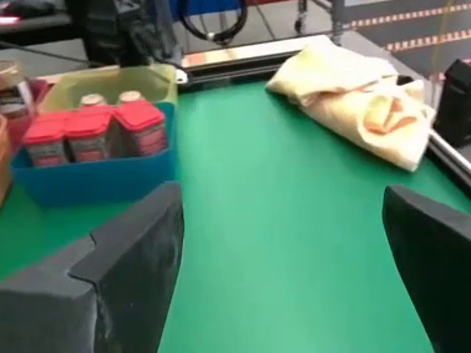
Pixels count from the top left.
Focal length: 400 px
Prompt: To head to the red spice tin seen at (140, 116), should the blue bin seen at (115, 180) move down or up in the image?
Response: Up

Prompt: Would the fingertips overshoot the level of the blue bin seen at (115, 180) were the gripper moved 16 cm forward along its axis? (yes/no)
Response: No

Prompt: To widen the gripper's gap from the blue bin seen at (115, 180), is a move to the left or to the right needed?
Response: Right

